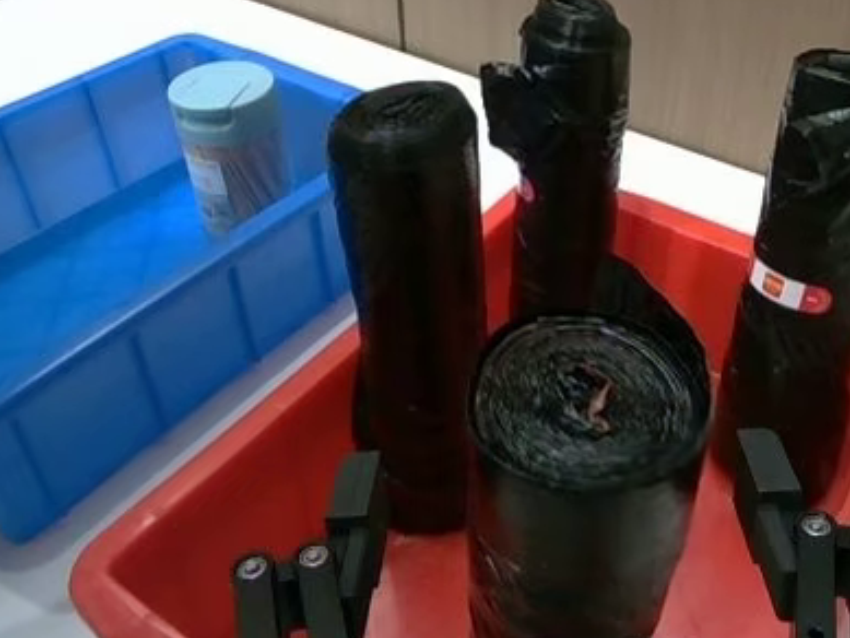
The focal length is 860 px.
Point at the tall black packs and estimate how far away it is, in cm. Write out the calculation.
Position in the image: (418, 296)
Endpoints: (356, 311), (487, 305)
Size in the image = sqrt((487 - 356)^2 + (311 - 305)^2) = 131 px
Real size ≈ 3.9 cm
Depth = focal length * real size / size in the image = 860 * 3.9 / 131 = 25.6 cm
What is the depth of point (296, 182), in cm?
46.9
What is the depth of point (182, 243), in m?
0.442
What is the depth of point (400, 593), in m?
0.290
